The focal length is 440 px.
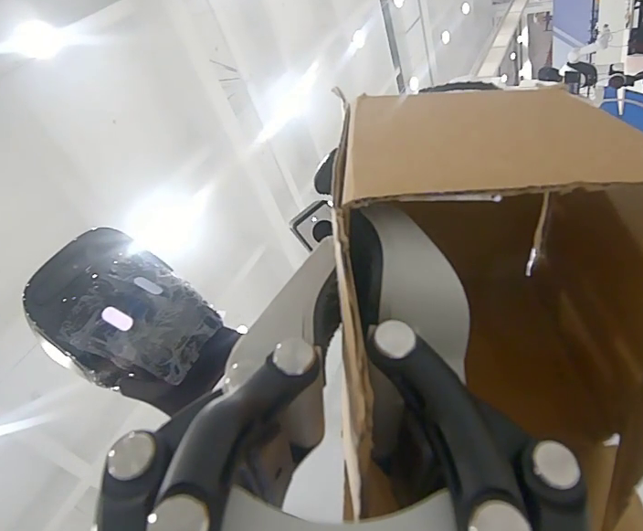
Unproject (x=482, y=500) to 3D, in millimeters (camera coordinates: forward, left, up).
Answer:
(62, -23, -33)

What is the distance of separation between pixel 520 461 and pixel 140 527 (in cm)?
6.0

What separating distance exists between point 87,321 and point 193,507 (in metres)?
0.488

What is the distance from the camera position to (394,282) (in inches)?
3.94

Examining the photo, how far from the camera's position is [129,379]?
0.487m

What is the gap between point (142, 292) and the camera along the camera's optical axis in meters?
0.510

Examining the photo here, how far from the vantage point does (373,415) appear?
0.306 ft

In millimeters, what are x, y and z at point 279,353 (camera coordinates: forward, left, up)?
(89, 8, -17)

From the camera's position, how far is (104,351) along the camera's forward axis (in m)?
0.480

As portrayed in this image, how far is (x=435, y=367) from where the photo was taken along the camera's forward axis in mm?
82

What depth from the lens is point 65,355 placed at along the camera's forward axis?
19.12 inches

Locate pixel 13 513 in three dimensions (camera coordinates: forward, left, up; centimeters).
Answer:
(282.8, 199.7, -161.6)

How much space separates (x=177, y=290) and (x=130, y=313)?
0.064m

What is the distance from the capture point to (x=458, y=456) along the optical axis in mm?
68

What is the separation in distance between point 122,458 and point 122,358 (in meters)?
0.452

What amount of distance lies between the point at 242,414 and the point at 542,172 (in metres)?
0.080

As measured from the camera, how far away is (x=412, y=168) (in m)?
0.102
